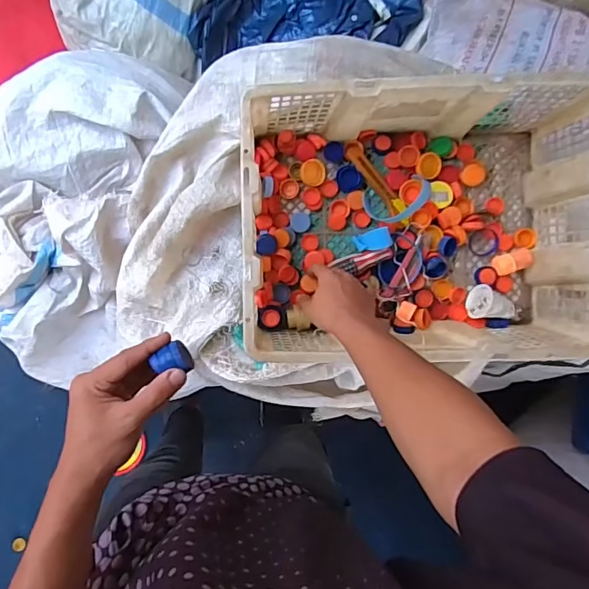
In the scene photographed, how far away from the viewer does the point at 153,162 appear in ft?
2.428

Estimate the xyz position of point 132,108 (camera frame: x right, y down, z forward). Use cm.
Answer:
(-29.8, -33.9, 83.9)

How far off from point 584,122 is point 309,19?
0.698 m

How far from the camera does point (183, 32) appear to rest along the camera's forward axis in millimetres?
1112

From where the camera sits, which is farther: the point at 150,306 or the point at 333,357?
the point at 150,306

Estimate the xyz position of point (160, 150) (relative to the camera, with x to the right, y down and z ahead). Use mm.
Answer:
(-212, -225, 728)

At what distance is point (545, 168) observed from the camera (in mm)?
798

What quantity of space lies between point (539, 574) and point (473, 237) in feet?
1.950

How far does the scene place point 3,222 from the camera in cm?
83.2

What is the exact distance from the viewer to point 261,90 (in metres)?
0.611

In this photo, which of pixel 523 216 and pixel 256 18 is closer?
pixel 523 216

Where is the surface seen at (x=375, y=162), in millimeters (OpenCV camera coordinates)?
(123, -212, 801)

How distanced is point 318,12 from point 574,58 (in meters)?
0.543

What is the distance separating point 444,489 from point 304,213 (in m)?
0.488

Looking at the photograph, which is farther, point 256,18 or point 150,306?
point 256,18

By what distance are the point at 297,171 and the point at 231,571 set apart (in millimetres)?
577

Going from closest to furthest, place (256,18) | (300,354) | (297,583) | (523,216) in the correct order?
(297,583) → (300,354) → (523,216) → (256,18)

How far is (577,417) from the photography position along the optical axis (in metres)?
1.286

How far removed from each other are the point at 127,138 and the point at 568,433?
4.080 feet

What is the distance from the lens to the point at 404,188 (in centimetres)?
79.2

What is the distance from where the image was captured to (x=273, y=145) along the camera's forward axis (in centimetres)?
75.3

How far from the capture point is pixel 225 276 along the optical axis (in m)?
0.765

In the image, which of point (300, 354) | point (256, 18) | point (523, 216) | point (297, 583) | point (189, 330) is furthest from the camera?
point (256, 18)
